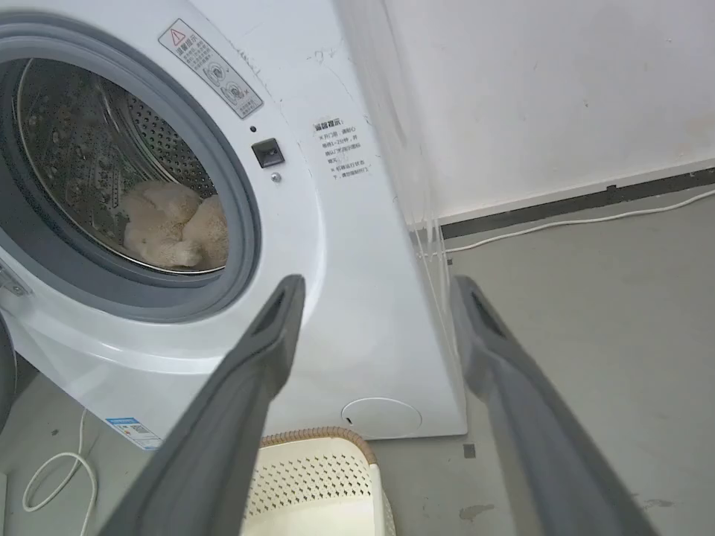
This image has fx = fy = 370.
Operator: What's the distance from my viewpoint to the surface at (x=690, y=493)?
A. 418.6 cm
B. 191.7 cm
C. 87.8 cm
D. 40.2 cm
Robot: D. 40.2 cm
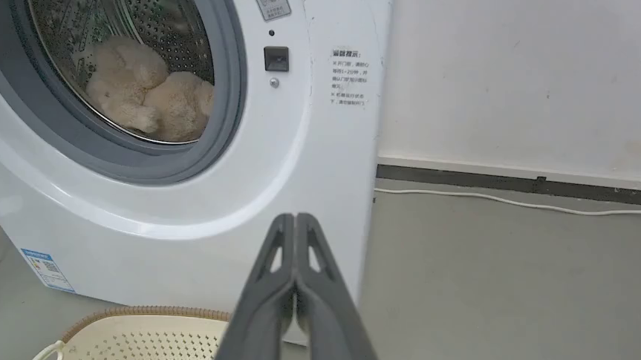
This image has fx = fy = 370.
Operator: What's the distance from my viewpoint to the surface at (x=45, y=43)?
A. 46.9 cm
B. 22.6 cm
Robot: A. 46.9 cm
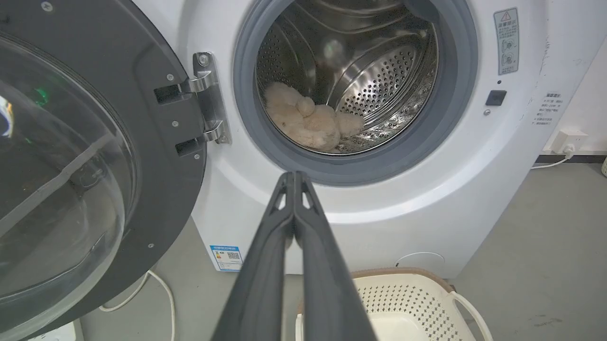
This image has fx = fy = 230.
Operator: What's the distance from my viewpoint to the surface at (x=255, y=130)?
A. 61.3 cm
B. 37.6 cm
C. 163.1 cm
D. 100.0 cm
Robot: B. 37.6 cm
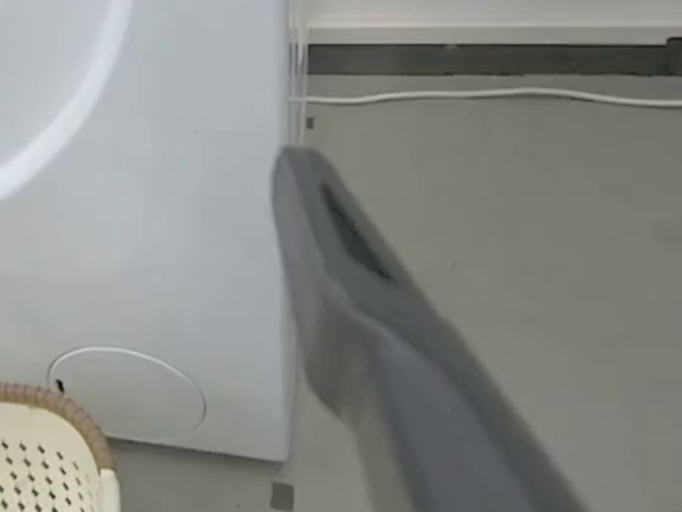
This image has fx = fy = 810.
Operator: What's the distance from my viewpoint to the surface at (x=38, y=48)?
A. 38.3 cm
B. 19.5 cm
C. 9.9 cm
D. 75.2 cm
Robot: A. 38.3 cm
